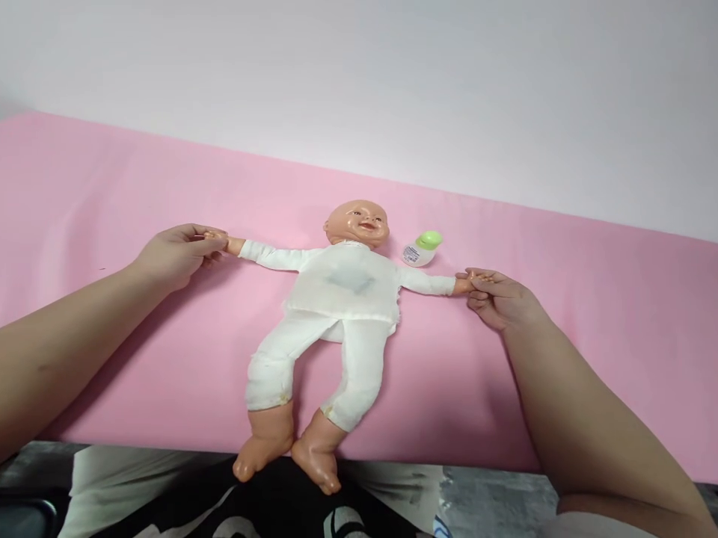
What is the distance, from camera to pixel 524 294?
356mm

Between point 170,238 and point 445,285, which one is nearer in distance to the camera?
point 170,238

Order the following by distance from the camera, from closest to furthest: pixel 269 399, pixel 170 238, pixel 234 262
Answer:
pixel 269 399
pixel 170 238
pixel 234 262

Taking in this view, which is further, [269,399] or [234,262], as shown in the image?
[234,262]

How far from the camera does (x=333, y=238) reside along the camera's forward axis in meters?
0.415

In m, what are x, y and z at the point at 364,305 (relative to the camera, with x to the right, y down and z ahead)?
(0.007, 0.065, 0.315)

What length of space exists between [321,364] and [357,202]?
34.3cm

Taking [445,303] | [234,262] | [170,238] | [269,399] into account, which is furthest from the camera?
[445,303]

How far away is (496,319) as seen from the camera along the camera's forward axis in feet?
1.284

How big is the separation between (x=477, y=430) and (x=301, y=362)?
0.247 m

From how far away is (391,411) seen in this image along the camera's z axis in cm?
28.8

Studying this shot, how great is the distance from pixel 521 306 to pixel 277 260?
389 mm

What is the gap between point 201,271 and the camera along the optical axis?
0.363 metres

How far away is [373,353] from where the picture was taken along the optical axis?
282 millimetres

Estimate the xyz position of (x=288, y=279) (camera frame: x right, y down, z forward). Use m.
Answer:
(-0.119, 0.023, 0.387)

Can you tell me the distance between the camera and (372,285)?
1.127ft

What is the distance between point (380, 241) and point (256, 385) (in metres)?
0.305

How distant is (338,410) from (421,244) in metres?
0.341

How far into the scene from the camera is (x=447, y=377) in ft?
1.097

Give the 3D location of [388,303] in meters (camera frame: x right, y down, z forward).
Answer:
(0.043, 0.066, 0.345)

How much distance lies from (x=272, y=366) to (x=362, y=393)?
0.341ft

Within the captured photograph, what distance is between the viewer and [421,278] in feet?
1.357
